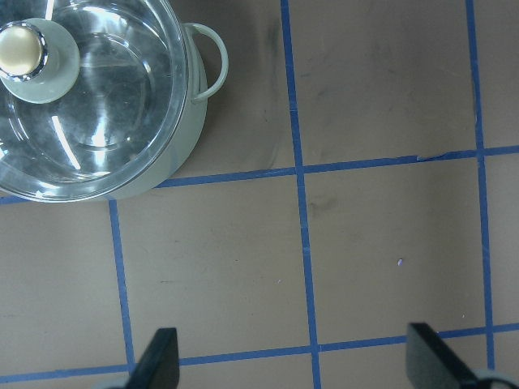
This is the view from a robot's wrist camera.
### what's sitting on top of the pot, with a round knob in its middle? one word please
lid

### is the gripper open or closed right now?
it's open

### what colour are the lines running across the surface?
the lines are blue.

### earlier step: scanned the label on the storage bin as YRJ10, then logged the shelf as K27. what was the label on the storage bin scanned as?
the storage bin's label was scanned as YRJ10.

### Quick one: fingertip distance to the pot at (184, 138)? (Unit: mm) Format: JSON
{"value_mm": 270}

